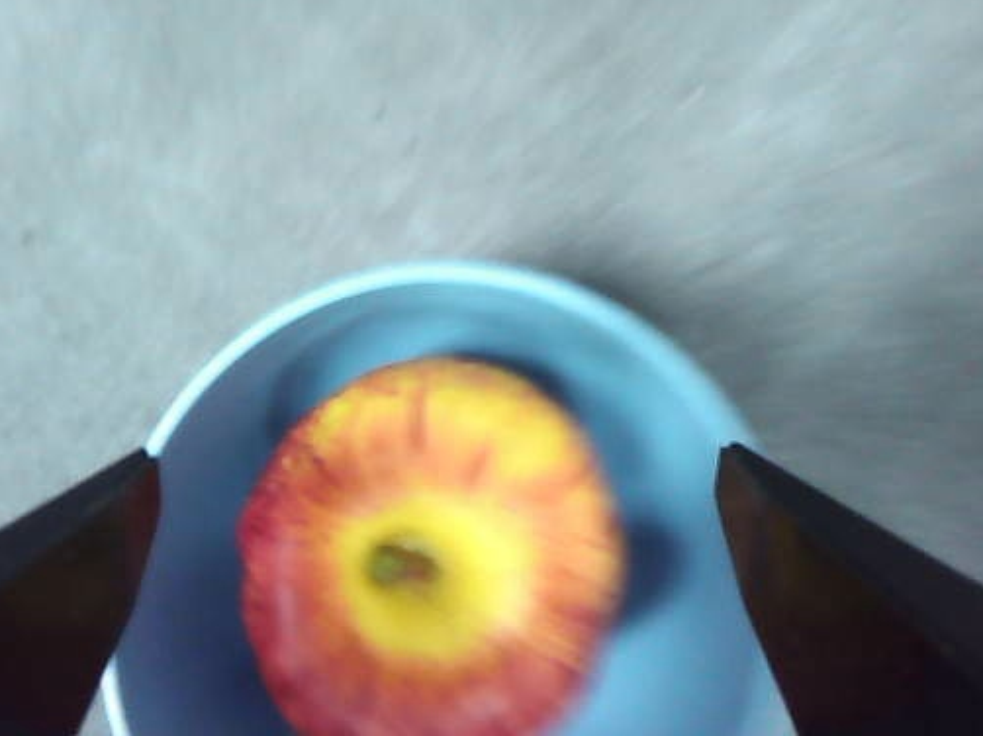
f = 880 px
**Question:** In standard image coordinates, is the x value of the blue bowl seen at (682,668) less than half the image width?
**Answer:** no

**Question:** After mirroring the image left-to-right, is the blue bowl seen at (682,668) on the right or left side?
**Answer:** left

